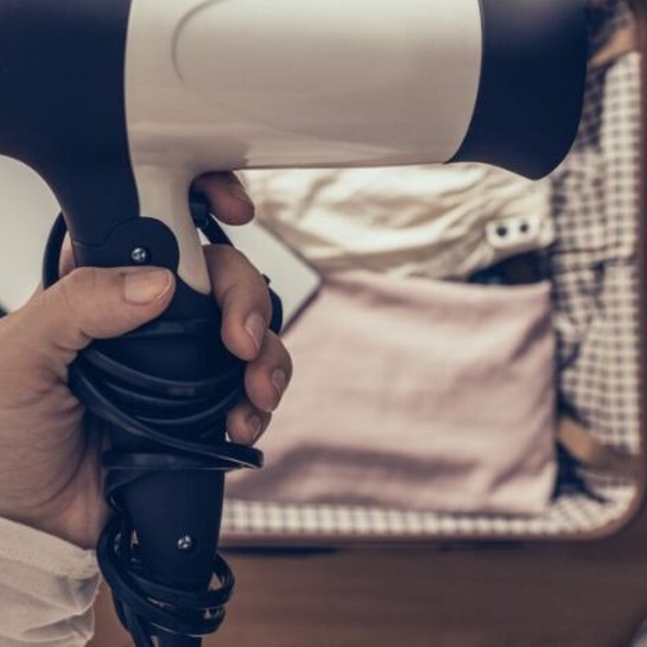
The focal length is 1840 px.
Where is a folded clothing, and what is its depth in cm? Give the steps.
Position in the image: (416, 400)
Edge pixels: (230, 477), (554, 371)
Size in pixels = sqrt((554 - 230)^2 + (477 - 371)^2) = 341 px
Real size: about 20.0 cm
Distance = focal length * real size / size in pixels = 1840 * 20.0 / 341 = 107.9 cm
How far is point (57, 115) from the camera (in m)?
0.752
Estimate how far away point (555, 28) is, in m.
0.763
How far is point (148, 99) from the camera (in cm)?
75.0
